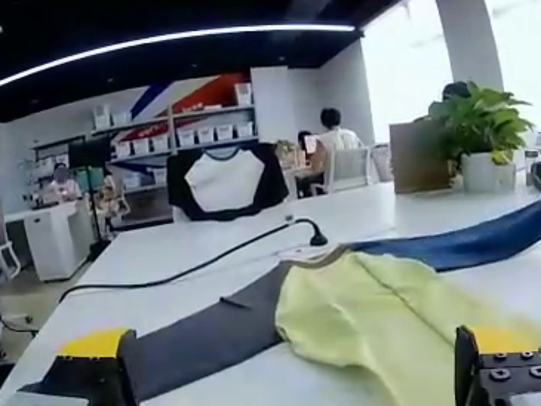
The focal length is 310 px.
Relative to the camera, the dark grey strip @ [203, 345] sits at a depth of 32.5 centimetres.
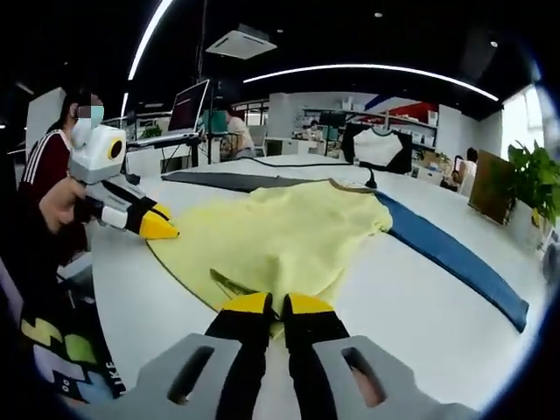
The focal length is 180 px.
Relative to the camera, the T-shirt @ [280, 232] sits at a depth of 21.9 centimetres.
